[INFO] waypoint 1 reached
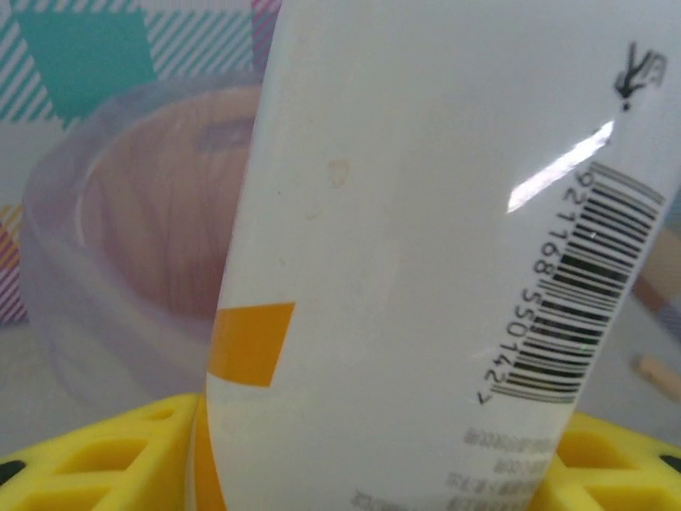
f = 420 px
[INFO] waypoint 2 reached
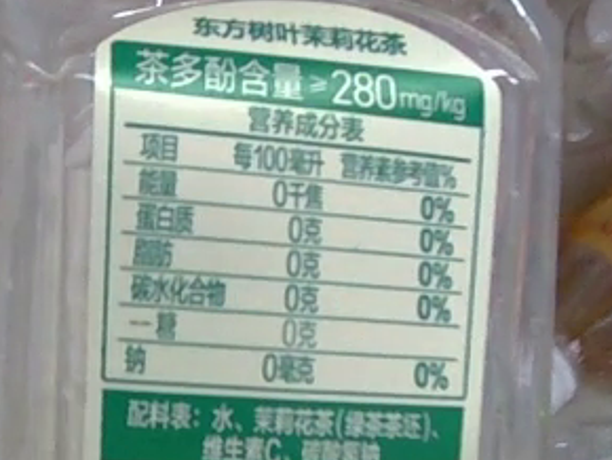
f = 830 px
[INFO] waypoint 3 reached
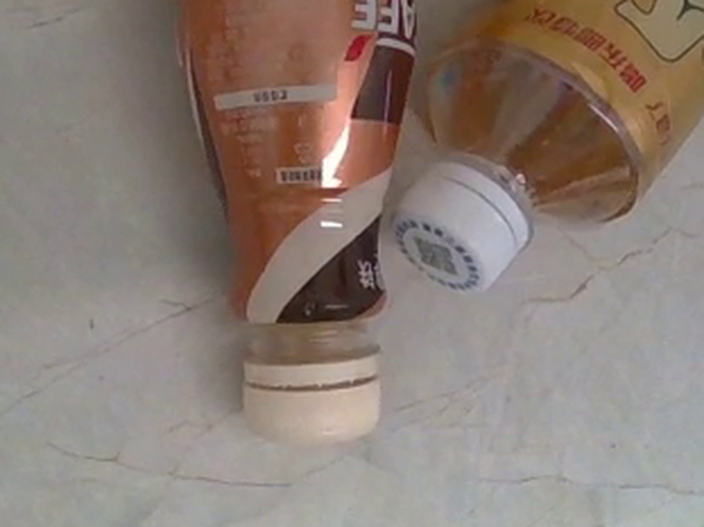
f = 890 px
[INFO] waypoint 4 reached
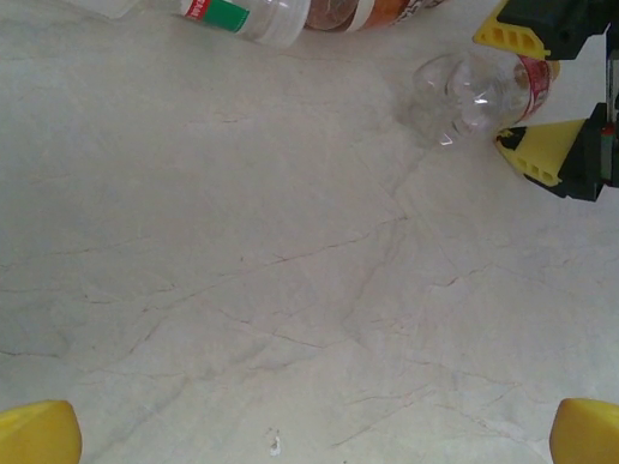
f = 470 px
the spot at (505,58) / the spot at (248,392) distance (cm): 26.6
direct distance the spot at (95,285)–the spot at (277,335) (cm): 8.9
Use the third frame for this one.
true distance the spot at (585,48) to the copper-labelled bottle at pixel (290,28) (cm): 7.3
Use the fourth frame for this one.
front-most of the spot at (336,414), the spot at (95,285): spot at (95,285)
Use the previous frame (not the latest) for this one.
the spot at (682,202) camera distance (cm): 30.7
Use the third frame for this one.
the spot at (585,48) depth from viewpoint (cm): 21.2
